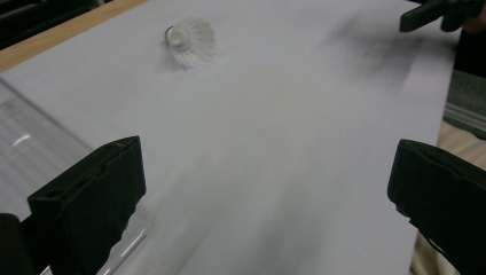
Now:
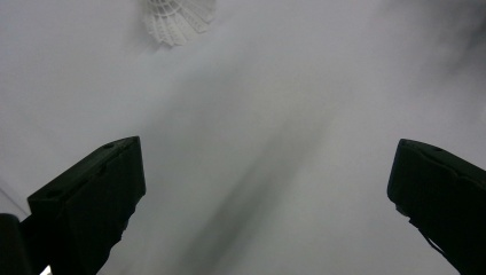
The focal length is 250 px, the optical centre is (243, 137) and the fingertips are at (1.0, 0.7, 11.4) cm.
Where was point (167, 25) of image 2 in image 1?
[183, 58]
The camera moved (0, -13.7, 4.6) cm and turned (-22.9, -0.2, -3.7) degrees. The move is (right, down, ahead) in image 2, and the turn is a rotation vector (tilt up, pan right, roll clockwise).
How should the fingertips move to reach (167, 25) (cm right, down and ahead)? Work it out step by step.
Match in image 1: (183, 58)
Lens distortion: small
Corrected for the turn = (183, 58) rotated by (22.9, 0.2, 3.7) degrees = (179, -81)
Parallax in y = -81 - 25 = -106 px
Pixels from centre = -81 - 137 = -218 px
Depth = (focal length · move down - pixels from centre · move ahead) / parallax = (250 · (-13.7) - (-218) · 4.6) / (-106) = (-3425 - (-1002.8)) / (-106) = -2422.2 / (-106) = 22.9 cm
Right of the camera = (x - centre x) · depth / focal length = (167 - 243) · 22.9 / 250 = -7.0 cm
Down from the camera = (y - centre y) · depth / focal length = (25 - 137) · 22.9 / 250 = -10.3 cm
Offset = (right, down, depth) - fingertips = (-7.0, -10.3, 22.9) - (1.0, 0.7, 11.4) = (-8.0, -11.0, 11.5) cm
Would closing now pinch that exact spot? no
